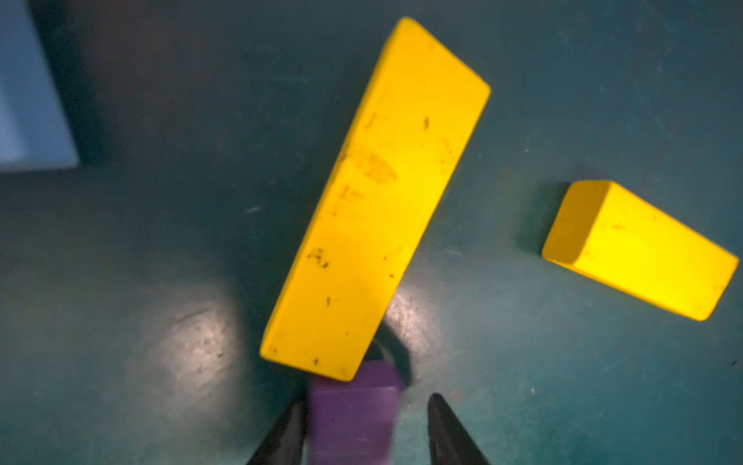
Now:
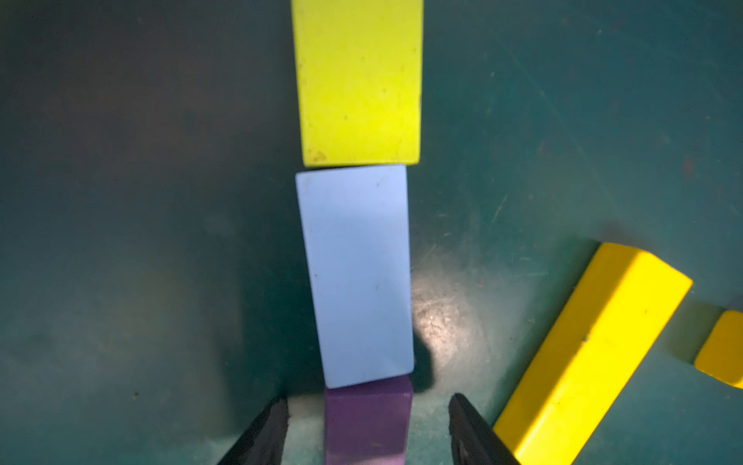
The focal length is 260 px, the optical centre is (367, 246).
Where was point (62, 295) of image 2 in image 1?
out of view
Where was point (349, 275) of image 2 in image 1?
out of view
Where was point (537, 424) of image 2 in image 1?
[290, 293]
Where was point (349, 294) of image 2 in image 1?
out of view
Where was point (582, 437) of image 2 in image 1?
[367, 321]
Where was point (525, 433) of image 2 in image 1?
[278, 309]
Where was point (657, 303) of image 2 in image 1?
[439, 117]
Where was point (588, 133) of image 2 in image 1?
out of view
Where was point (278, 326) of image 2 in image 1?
out of view
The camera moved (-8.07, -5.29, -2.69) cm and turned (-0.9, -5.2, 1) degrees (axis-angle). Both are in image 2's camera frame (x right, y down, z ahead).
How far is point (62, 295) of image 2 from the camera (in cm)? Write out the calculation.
In image 1: out of view, so can't triangulate
Estimated depth ≈ 7.5 cm
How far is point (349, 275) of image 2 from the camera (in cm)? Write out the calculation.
In image 1: out of view, so can't triangulate
Estimated depth ≈ 7.3 cm
